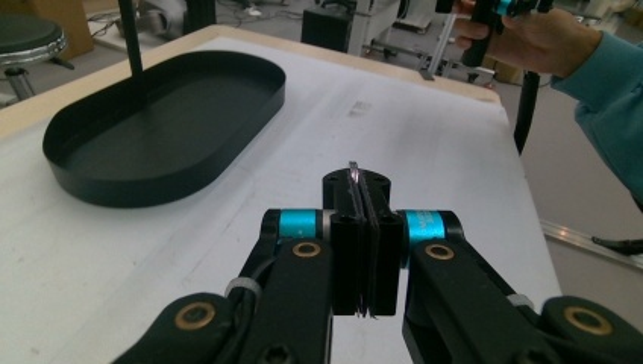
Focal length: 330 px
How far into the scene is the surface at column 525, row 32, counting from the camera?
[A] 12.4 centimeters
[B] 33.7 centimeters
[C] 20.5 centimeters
B
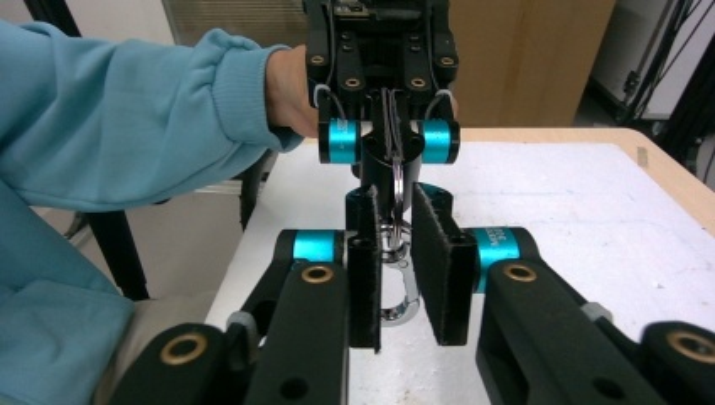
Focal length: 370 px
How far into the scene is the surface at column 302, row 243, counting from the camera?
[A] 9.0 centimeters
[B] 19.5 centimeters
A
